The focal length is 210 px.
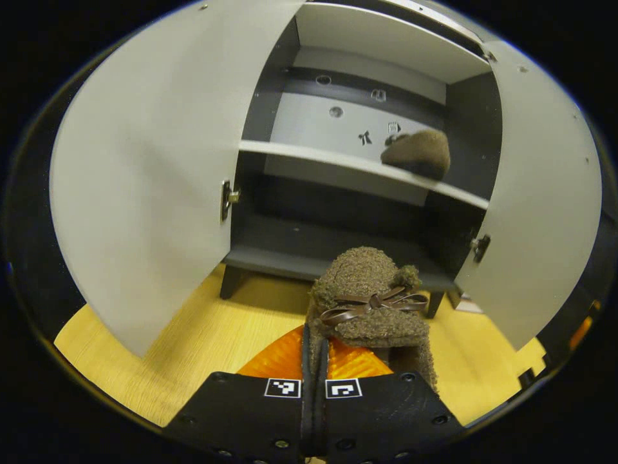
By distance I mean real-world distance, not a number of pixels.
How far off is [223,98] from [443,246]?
514 millimetres

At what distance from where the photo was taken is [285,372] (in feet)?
0.24

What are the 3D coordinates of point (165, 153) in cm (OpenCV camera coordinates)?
(-11.2, -7.0, 12.1)

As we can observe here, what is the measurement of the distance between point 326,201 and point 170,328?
19.84 inches

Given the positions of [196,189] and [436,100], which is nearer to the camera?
[196,189]

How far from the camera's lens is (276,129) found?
0.51 metres

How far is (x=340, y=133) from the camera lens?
1.685 feet

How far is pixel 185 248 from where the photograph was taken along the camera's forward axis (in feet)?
0.64

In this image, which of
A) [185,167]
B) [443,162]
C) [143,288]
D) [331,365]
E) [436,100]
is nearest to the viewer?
[331,365]

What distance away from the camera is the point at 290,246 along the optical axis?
398mm

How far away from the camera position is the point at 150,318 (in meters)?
0.14

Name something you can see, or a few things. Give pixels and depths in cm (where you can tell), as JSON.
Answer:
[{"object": "grey shoe cabinet", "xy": [290, 261], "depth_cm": 34.7}, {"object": "brown fuzzy slipper", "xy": [371, 296]}]

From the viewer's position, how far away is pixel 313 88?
454 millimetres

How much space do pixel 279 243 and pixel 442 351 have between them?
421mm

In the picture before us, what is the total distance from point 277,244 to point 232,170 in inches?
7.41

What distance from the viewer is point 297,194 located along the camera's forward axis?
0.56 metres

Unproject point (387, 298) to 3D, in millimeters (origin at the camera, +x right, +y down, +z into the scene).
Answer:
(49, 47, 116)

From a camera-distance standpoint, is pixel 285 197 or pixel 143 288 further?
pixel 285 197
